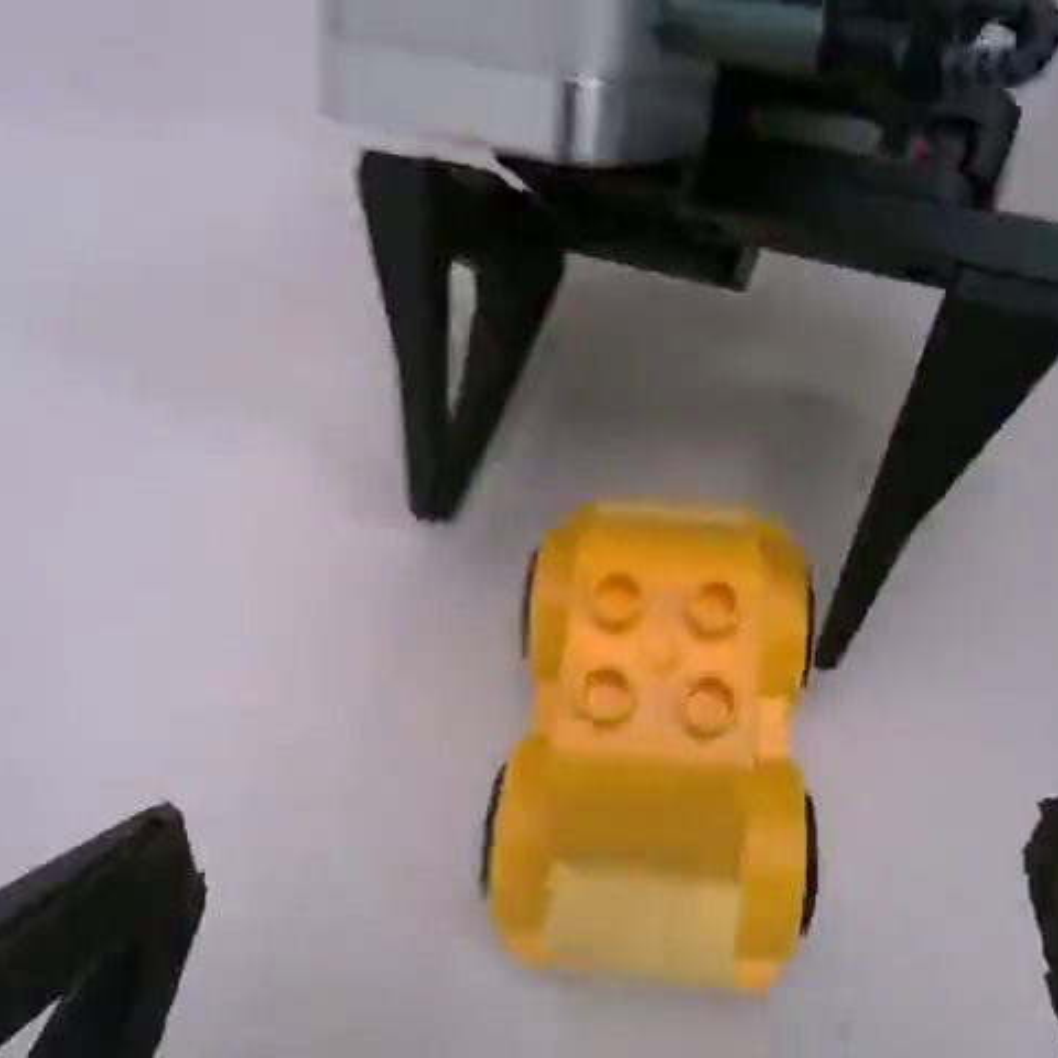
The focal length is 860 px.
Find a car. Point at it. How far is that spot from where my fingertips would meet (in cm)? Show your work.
Where the fingertips would meet: at (616, 850), depth ≈ 9.5 cm
Car: at (649, 821), depth ≈ 14.0 cm
Forward = object depth - fingertip depth = 14.0 - 9.5 = 4.5 cm
Right of the fingertips ≈ 0.6 cm
Down from the fingertips ≈ 1.2 cm
Distance = √(forward² + right² + down²) = √(4.5² + 0.6² + 1.2²) = 4.7 cm
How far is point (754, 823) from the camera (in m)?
0.14
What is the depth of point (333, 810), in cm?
18.3
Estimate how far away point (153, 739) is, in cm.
19.1
